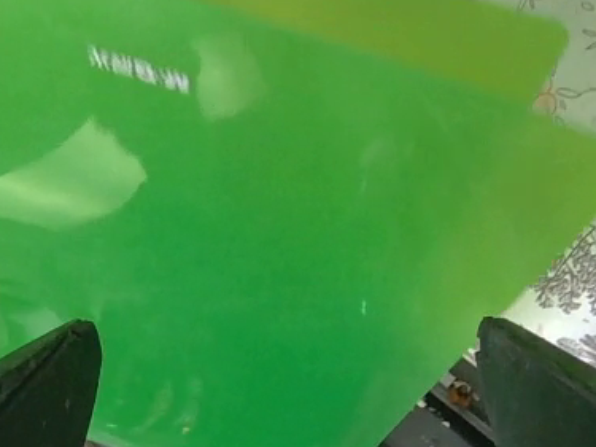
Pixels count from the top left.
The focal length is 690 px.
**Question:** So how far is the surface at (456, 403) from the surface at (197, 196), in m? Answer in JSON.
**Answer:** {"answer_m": 0.254}

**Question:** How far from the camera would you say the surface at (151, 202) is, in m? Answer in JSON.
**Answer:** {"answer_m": 0.205}

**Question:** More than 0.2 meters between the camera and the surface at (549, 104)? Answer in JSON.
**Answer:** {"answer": true}

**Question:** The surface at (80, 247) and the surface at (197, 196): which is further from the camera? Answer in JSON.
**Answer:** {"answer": "surface at (80, 247)"}

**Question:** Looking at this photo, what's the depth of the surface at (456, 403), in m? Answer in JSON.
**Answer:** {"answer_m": 0.391}

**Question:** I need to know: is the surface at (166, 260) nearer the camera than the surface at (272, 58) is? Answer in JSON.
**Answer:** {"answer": false}

